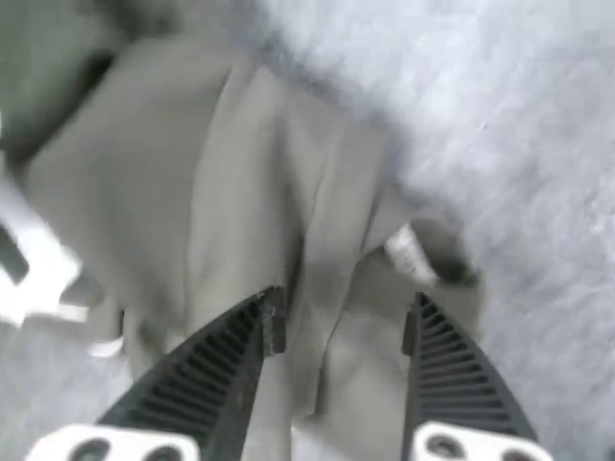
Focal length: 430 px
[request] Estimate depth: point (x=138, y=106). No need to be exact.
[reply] Point (x=138, y=106) sits about 14 cm away.
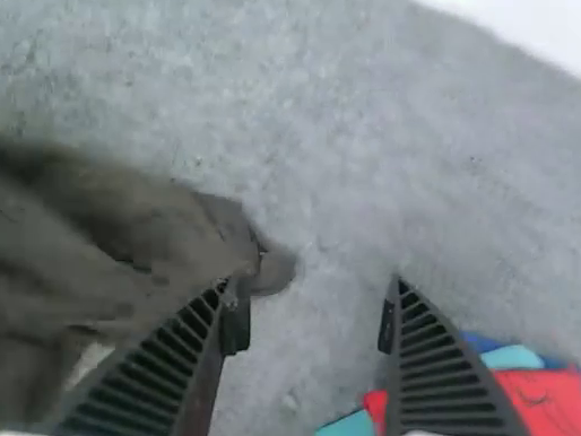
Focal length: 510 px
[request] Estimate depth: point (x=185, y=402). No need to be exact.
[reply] Point (x=185, y=402) sits about 9 cm away.
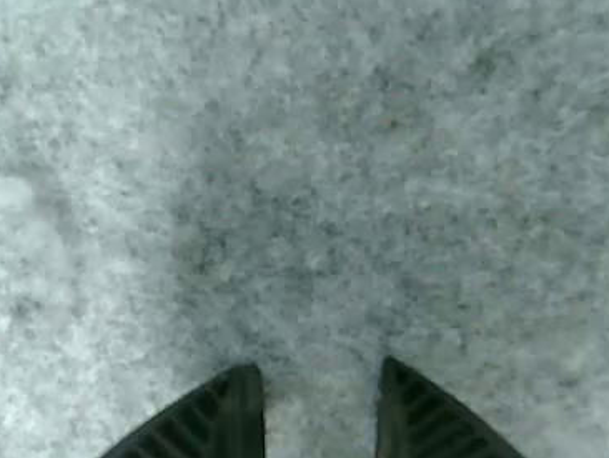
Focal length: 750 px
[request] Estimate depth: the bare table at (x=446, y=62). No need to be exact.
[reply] The bare table at (x=446, y=62) sits about 11 cm away.
